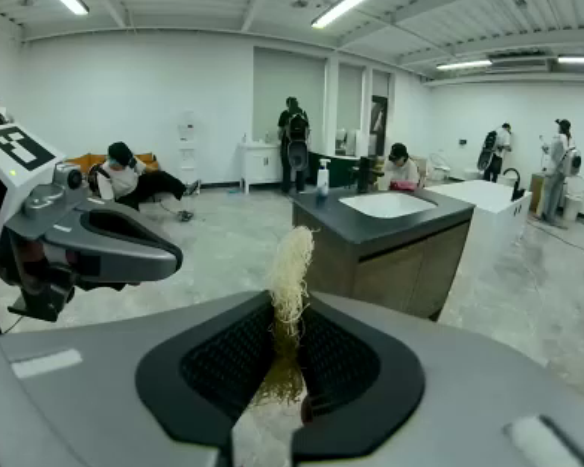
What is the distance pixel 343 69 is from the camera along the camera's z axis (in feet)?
12.644

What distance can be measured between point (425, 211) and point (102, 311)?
1.850m

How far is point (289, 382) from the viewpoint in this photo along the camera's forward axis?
110 millimetres

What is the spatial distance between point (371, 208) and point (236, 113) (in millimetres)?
3362

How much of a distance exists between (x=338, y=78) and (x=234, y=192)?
3210 mm

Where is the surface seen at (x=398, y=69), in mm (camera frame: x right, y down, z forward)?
(2615, -3798, 4146)

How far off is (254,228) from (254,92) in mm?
2595

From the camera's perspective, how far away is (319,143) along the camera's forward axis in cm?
433.5

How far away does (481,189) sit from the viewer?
1.959 metres

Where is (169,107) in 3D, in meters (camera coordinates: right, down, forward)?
(-1.972, -1.906, 2.910)

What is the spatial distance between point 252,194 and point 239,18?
2.932 meters

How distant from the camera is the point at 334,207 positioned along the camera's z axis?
35.70 inches

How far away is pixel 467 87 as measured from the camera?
3.601 meters

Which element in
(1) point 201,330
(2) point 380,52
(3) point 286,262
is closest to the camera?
(1) point 201,330

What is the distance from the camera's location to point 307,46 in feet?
10.821

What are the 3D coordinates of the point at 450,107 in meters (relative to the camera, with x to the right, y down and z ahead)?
(3.833, -2.792, 4.134)

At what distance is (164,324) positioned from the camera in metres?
0.072

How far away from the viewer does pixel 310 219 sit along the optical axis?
86.0cm

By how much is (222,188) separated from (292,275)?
395.0 centimetres

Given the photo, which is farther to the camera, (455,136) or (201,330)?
(455,136)

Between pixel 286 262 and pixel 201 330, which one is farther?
pixel 286 262

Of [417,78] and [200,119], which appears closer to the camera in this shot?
[200,119]

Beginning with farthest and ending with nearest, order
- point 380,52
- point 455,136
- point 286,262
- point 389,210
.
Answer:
point 455,136
point 380,52
point 389,210
point 286,262
